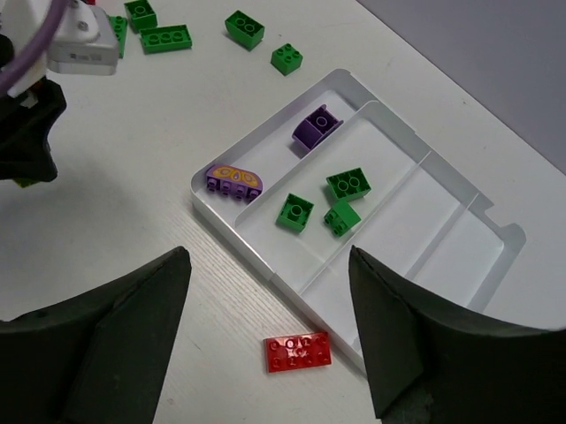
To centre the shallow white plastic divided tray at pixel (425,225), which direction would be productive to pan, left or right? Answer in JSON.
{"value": "right"}
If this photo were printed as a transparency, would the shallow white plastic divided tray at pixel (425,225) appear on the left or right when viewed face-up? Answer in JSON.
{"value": "right"}
